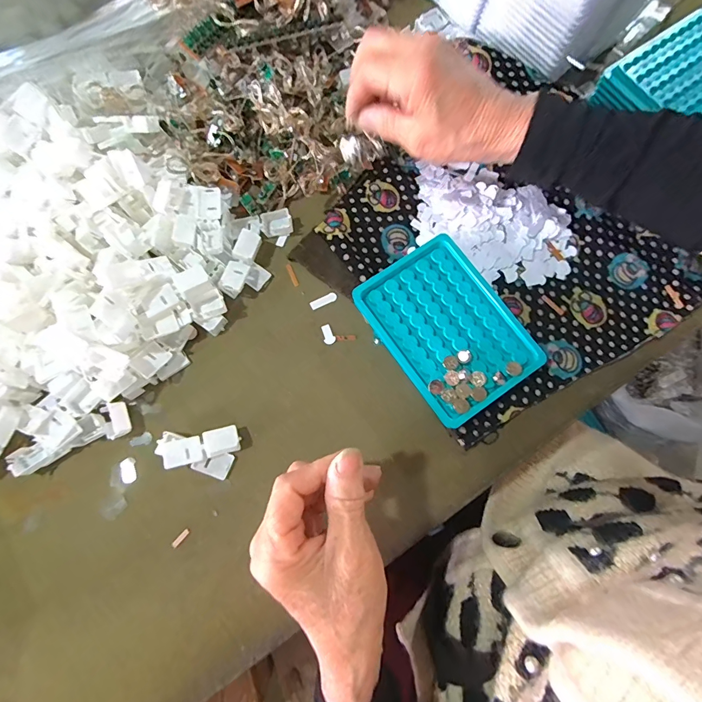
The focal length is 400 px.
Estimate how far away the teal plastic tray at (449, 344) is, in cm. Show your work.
Endpoints: (396, 261), (499, 397)
Physical size ≈ 13.7 cm
Apparent size = √((499 − 396)² + (397 − 261)²) = 171 px
Distance = focal length × physical size ÷ apparent size = 400 × 13.7 ÷ 171 = 32.0 cm
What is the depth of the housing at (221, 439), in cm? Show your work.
Endpoints: (202, 446), (239, 437)
Physical size ≈ 2.9 cm
Apparent size = √((239 − 202)² + (446 − 437)²) = 38 px
Distance = focal length × physical size ÷ apparent size = 400 × 2.9 ÷ 38 = 30.5 cm
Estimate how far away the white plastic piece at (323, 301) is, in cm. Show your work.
Endpoints: (310, 307), (336, 295)
Physical size ≈ 2.5 cm
Apparent size = √((336 − 310)² + (307 − 295)²) = 29 px
Distance = focal length × physical size ÷ apparent size = 400 × 2.5 ÷ 29 = 34.5 cm
